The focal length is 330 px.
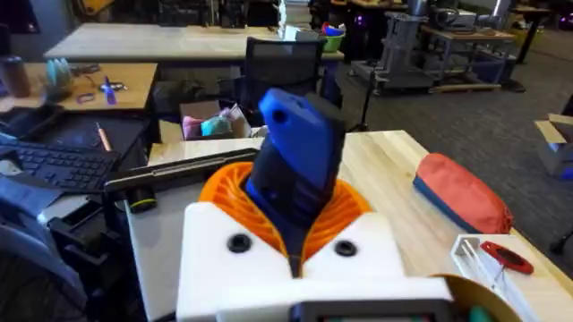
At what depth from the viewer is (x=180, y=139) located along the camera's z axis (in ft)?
3.786

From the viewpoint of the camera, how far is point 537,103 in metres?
4.132

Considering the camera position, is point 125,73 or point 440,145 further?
point 440,145

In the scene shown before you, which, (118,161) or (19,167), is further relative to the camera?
(118,161)

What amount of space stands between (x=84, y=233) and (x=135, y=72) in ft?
4.873

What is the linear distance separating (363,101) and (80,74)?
2.801 meters

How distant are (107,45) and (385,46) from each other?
315.7 centimetres

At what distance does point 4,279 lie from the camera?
1.390 metres

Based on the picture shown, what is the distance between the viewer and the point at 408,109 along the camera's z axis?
3676 millimetres

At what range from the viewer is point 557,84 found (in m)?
4.854

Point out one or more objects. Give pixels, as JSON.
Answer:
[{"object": "screwdriver", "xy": [300, 156]}]

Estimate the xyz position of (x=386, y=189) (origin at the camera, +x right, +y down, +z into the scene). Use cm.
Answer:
(23.0, 7.9, 78.4)

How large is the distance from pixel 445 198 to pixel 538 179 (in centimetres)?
254.6

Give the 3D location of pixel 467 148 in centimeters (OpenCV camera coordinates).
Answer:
(162.5, -7.6, 299.5)

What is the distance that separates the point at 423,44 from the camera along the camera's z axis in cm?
435.9

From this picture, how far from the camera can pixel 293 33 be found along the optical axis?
7.399ft

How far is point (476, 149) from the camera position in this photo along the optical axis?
117.72 inches

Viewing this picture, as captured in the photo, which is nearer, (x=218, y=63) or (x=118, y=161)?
(x=118, y=161)
